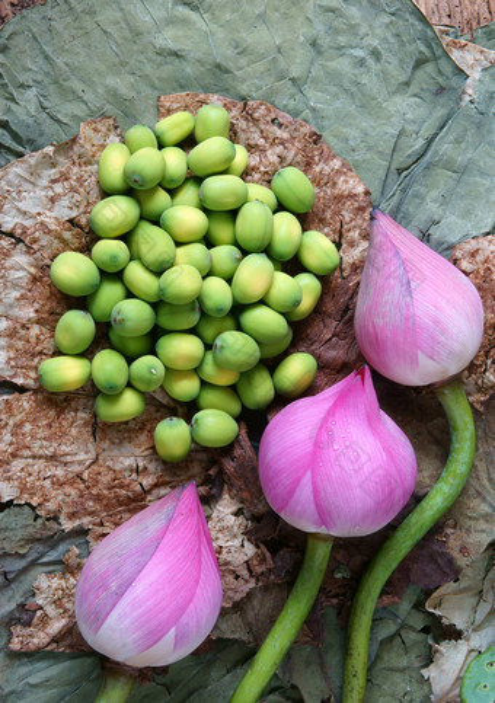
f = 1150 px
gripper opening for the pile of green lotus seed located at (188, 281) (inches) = 4.7
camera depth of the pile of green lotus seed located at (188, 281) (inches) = 19.7
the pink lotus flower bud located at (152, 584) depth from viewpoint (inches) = 18.9
